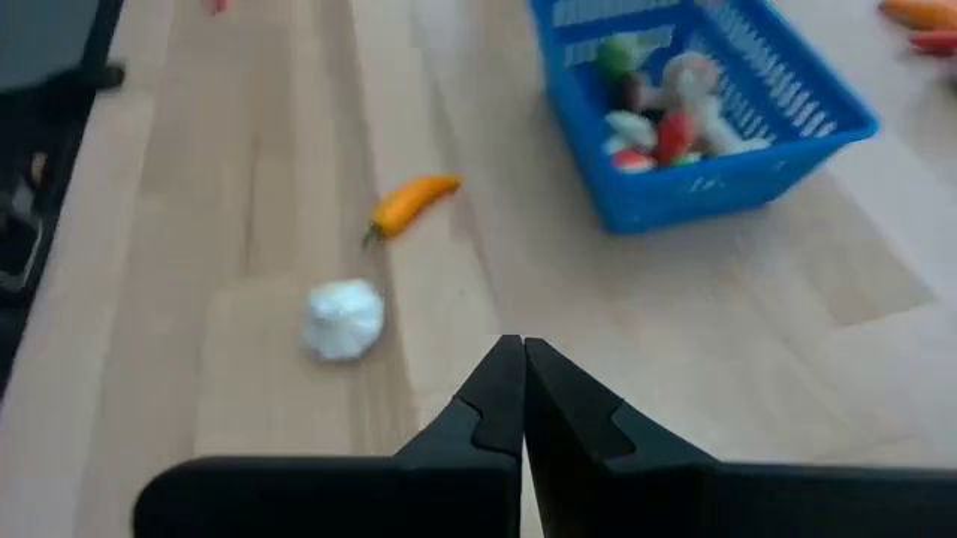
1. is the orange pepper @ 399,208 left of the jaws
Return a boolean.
true
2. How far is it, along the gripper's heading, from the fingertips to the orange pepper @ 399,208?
around 14.7 cm
